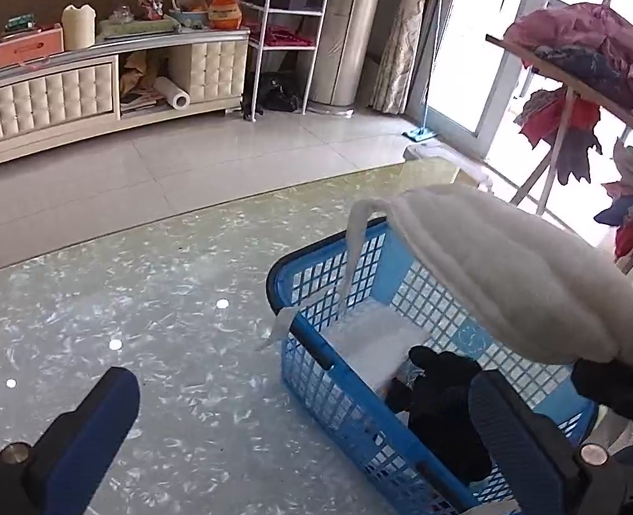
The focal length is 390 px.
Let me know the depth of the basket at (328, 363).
0.241 meters.
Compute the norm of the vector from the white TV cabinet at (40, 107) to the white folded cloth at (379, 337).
1.454 meters.
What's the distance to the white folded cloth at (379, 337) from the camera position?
0.347 meters.
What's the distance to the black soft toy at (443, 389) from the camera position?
0.295 meters.
